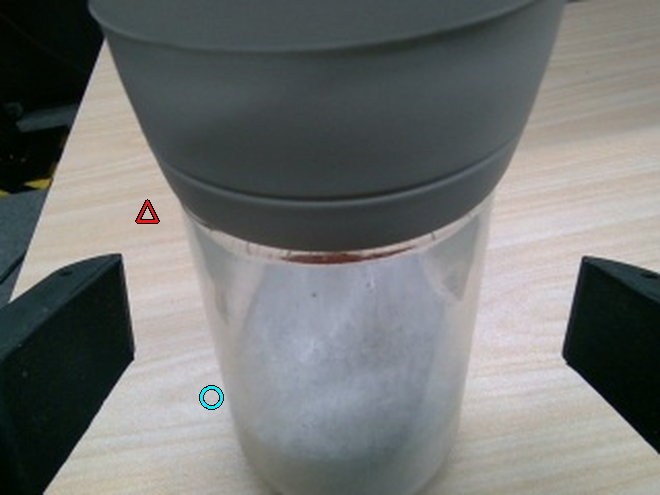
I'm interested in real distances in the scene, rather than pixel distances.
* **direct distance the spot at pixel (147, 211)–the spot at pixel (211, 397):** 0.15 m
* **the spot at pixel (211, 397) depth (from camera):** 0.21 m
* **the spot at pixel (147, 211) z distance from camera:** 0.30 m
